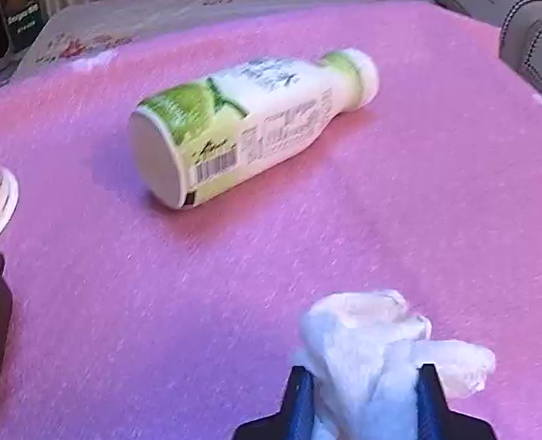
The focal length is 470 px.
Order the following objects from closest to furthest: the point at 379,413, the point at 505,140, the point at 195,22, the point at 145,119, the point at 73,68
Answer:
the point at 379,413 < the point at 145,119 < the point at 505,140 < the point at 73,68 < the point at 195,22

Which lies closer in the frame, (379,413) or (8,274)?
(379,413)

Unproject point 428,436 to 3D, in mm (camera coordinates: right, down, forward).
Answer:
(32, 45, 86)

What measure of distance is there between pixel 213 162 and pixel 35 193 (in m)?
0.12

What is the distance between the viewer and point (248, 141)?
21.7cm

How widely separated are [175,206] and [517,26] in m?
1.46

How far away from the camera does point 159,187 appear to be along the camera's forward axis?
0.22 m

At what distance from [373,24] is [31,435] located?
1.148 feet

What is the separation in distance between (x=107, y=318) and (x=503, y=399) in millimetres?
167

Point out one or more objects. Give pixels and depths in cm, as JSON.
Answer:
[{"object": "tissue", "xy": [376, 378], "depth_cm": 11.1}]

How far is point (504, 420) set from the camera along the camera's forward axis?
15.1cm

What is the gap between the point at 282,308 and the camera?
0.630 ft

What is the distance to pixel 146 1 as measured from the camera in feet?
6.49

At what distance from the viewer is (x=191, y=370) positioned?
175 mm

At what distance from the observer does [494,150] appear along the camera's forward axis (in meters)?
0.26

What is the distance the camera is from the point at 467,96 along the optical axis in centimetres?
29.8

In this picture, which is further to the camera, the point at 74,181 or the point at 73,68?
the point at 73,68

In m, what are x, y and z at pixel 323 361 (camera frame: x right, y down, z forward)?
(0.013, 0.036, 0.116)
